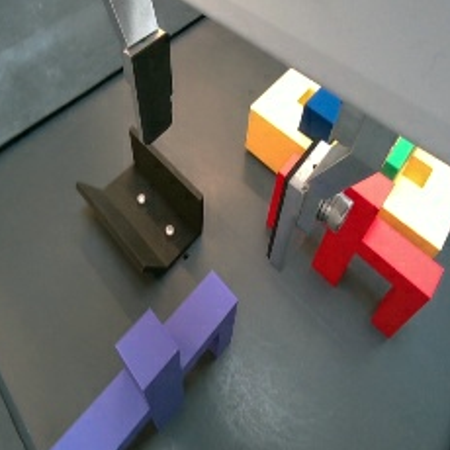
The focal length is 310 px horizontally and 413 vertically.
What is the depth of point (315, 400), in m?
0.282
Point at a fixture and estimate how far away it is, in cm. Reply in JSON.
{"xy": [143, 212], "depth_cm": 36.8}
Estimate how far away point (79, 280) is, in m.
0.335
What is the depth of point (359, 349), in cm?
30.3
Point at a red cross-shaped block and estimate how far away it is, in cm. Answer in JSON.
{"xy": [372, 251], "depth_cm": 27.4}
